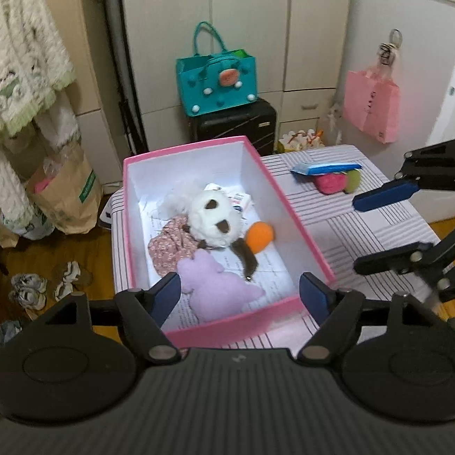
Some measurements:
### Suppose the white plush toy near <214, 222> and the teal bag near <212, 82> traded containers that were each made to measure. Which would end up with spare room, the white plush toy or the teal bag near <212, 82>?
A) the white plush toy
B) the teal bag
A

### At the same distance, could all of the white plush toy be captured in a frame sized to just contain the teal bag near <212, 82>?
A) yes
B) no
A

